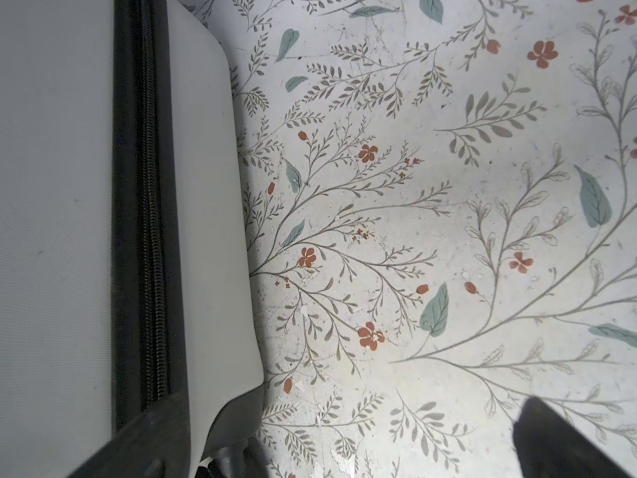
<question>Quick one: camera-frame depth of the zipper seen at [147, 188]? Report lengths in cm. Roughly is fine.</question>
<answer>21cm.</answer>
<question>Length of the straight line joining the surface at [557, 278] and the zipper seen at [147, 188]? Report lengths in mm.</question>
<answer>245mm.</answer>
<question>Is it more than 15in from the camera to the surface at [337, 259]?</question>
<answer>No.</answer>
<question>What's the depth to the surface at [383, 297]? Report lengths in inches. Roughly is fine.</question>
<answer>9in.</answer>
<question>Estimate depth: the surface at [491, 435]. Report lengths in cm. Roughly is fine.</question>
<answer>20cm.</answer>
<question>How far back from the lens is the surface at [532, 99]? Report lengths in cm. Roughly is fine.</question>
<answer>20cm.</answer>
